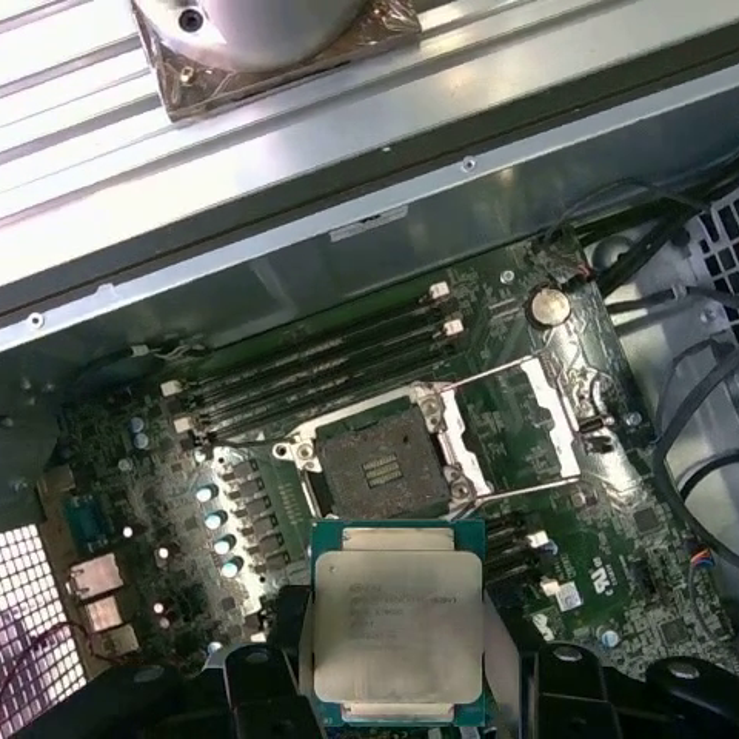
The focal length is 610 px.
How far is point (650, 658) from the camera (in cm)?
31.4
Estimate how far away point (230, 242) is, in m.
0.182
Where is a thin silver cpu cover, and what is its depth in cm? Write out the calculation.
Location: (397, 615)
Endpoints: (398, 551), (398, 704)
Apparent size = 704 − 551 = 153 px
Real size ≈ 3.8 cm
Depth = focal length × real size ÷ apparent size = 610 × 3.8 ÷ 153 = 15.2 cm
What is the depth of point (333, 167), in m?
0.183
